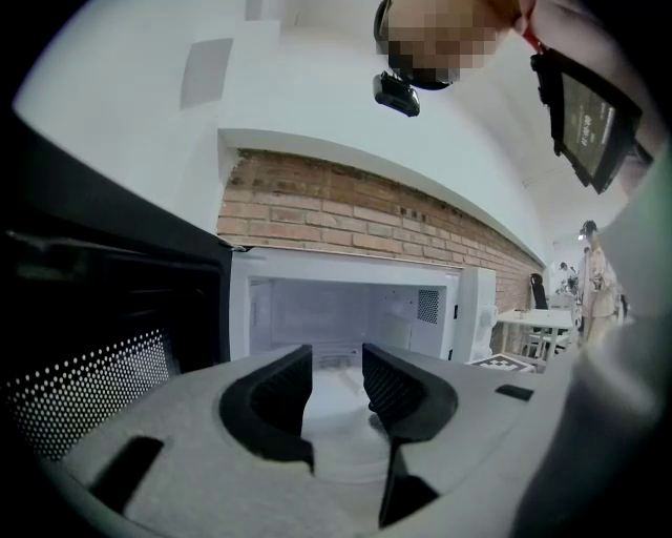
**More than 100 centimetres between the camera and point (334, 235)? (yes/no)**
No.

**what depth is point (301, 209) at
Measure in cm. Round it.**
53 centimetres.

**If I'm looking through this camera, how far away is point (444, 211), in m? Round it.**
0.77 metres.

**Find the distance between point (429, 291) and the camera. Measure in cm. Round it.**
26 centimetres.

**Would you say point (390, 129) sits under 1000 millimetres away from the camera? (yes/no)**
Yes.

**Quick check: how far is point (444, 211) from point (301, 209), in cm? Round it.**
79 centimetres.

